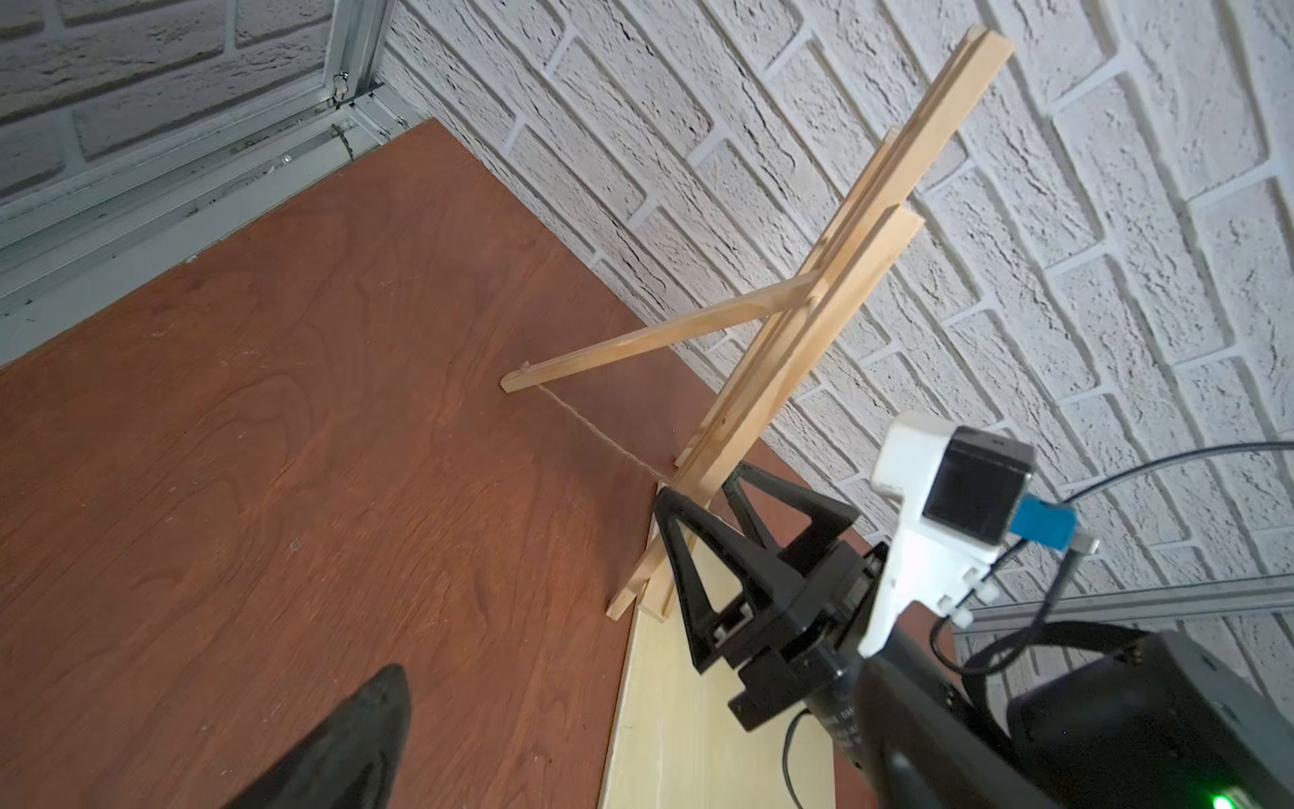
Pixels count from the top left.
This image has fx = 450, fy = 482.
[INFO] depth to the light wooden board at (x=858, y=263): 9.0 inches
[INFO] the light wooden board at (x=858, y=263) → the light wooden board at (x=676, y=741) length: 14.8 inches
